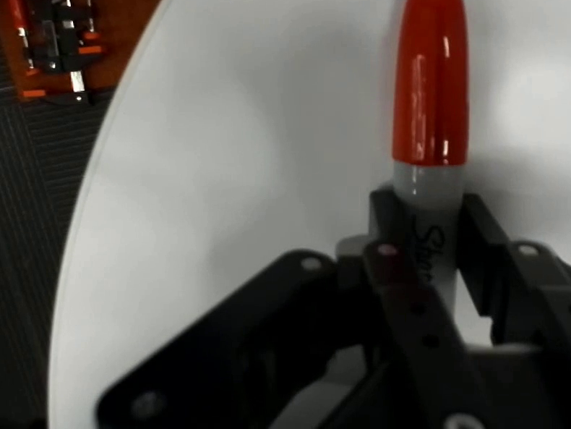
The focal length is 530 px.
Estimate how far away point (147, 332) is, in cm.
18.3
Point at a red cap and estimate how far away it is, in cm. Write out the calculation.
Location: (431, 82)
Opposite edges: (396, 72), (467, 75)
Apparent size = √((467 - 396)² + (75 - 72)²) = 71 px
Physical size ≈ 2.0 cm
Distance from the camera = focal length × physical size / apparent size = 530 × 2.0 / 71 = 14.9 cm
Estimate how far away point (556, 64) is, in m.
0.168
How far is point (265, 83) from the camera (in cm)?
16.5
